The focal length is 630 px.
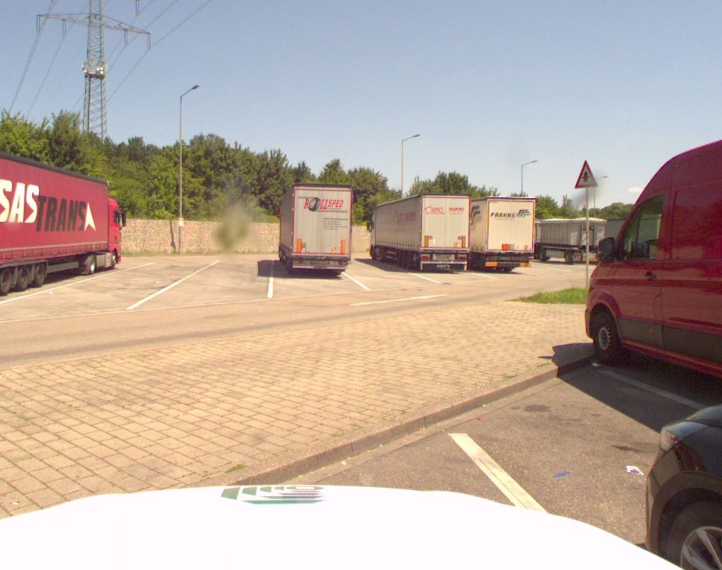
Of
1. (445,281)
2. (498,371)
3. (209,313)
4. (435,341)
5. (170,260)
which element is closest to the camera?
(498,371)

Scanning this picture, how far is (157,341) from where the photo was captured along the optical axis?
9497 mm

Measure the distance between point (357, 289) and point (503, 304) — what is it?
802 centimetres

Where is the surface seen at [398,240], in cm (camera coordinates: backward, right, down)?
(-3818, 192, -267)

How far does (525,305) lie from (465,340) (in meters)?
5.50

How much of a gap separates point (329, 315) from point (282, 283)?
10.5 meters

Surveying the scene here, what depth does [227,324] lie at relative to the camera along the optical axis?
38.7ft

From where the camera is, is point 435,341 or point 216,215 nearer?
point 435,341

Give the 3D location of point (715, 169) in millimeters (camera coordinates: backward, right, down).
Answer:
(-6517, 3275, -1097)

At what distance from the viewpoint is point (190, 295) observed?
61.5 feet

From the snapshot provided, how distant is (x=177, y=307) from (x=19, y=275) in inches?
234

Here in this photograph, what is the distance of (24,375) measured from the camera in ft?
20.7

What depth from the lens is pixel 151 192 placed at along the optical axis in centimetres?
4968

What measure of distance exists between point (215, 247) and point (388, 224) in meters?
16.2

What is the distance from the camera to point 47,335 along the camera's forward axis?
10.2 meters

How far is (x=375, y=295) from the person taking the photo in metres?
19.8

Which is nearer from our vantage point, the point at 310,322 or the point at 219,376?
the point at 219,376

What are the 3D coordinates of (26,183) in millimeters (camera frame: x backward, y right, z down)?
(-17658, -10184, -3035)

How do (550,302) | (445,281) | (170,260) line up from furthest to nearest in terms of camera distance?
(170,260) > (445,281) > (550,302)

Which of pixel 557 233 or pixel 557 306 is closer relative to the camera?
pixel 557 306

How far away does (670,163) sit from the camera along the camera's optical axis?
24.0 ft

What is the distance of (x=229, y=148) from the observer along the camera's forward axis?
55.9 metres

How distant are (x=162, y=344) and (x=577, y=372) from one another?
567 cm
